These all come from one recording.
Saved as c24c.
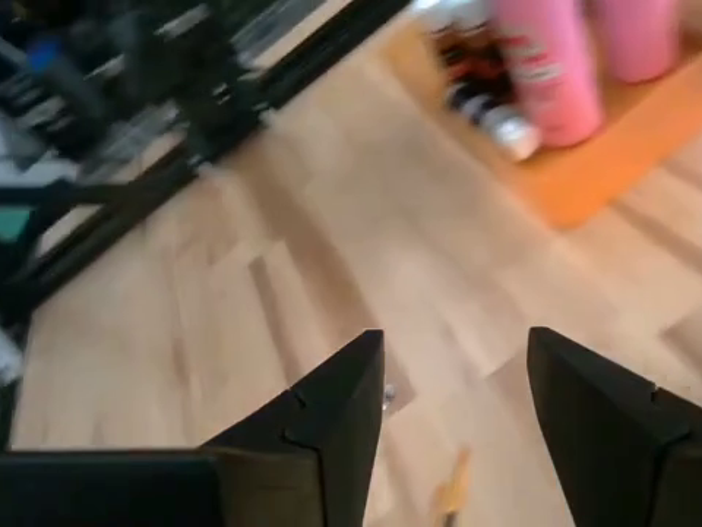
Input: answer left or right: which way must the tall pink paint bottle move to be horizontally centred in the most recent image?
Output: left
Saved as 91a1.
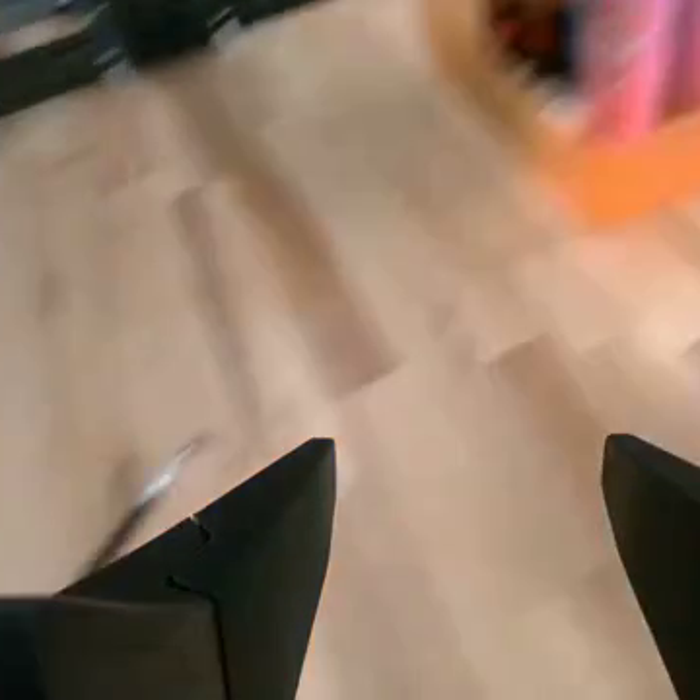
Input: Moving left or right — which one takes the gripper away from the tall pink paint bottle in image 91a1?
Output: left
